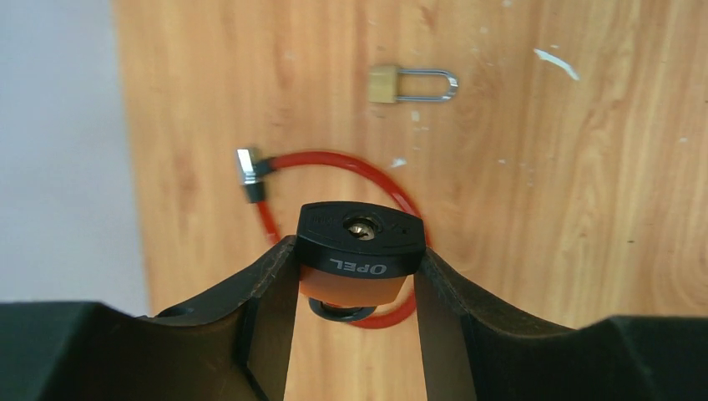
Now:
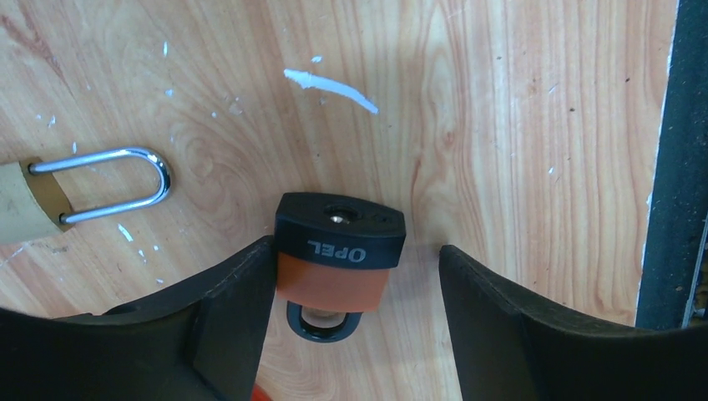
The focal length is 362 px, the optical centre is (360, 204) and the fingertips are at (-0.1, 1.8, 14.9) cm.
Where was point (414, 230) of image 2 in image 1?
[572, 157]
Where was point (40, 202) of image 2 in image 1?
[394, 86]
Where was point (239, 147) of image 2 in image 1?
[494, 83]
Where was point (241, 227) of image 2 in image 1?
[473, 128]
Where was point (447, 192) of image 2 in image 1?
[604, 137]
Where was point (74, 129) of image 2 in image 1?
[423, 57]
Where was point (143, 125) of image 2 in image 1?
[455, 62]
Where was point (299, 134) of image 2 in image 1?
[528, 83]
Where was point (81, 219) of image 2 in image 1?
[403, 99]
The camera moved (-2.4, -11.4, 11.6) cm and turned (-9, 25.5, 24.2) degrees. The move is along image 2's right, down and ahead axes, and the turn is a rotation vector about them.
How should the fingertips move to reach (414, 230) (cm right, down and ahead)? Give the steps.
Same point in image 1: (572, 157)
Lens distortion: small
With the camera's turn undone = (572, 157) rotated by (9, -25.5, -24.2) degrees = (355, 63)
Disparity in y = 63 - 230 = -167 px
Pixels from centre = 63 - 204 = -141 px
Depth = (focal length * move down - pixels from centre * move ahead) / disparity = (362 * (-11.4) - (-141) * 11.6) / (-167) = (-4126.8 - (-1635.6)) / (-167) = -2491.2 / (-167) = 14.9 cm
Right of the camera = (x - centre x) * depth / focal length = (414 - 360) * 14.9 / 362 = 2.2 cm
Down from the camera = (y - centre y) * depth / focal length = (230 - 204) * 14.9 / 362 = 1.1 cm
From the fingertips = (right, down, depth) - fingertips = (2.2, 1.1, 14.9) - (-0.1, 1.8, 14.9) = (2.3, -0.7, 0.0) cm
Is that point where the fingertips would close? maybe
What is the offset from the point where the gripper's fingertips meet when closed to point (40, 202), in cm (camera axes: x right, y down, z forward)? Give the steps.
Same point in image 1: (394, 86)
Lens distortion: small
With the camera's turn undone = (394, 86) rotated by (9, -25.5, -24.2) degrees = (152, 38)
Disparity in y = 38 - 202 = -164 px
Pixels from centre = 38 - 204 = -166 px
Depth = (focal length * move down - pixels from centre * move ahead) / disparity = (362 * (-11.4) - (-166) * 11.6) / (-164) = (-4126.8 - (-1925.6)) / (-164) = -2201.2 / (-164) = 13.4 cm
Right of the camera ~ -12.0 cm
Down from the camera ~ -0.1 cm
From the fingertips = (right, down, depth) - fingertips = (-12.0, -0.1, 13.4) - (-0.1, 1.8, 14.9) = (-11.9, -1.9, -1.5) cm
Is that point where the fingertips would close? no
